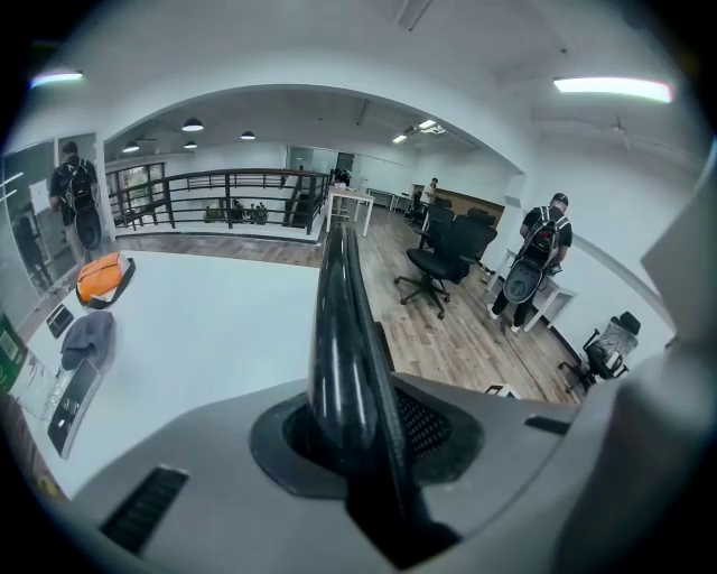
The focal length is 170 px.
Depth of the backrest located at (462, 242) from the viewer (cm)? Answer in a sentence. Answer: In this image, the depth of the backrest located at (462, 242) is roughly 165 centimeters.
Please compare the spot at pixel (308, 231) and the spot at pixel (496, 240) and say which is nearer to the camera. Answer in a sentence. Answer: Between the spot at pixel (308, 231) and the spot at pixel (496, 240), the one closer to the camera is the spot at pixel (308, 231).
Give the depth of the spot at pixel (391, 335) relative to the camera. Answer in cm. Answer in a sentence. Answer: Seen from the camera, the spot at pixel (391, 335) lies at a depth of 133 centimeters.
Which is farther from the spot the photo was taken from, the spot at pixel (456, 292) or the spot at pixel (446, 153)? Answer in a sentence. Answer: Of the spot at pixel (456, 292) and the spot at pixel (446, 153), the one sitting further away is the spot at pixel (446, 153).
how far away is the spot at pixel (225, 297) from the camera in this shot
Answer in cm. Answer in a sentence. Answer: By my estimate, the spot at pixel (225, 297) is 32 centimeters from the camera.
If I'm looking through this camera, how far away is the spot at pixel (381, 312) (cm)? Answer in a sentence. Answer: By my estimate, the spot at pixel (381, 312) is 154 centimeters from the camera.
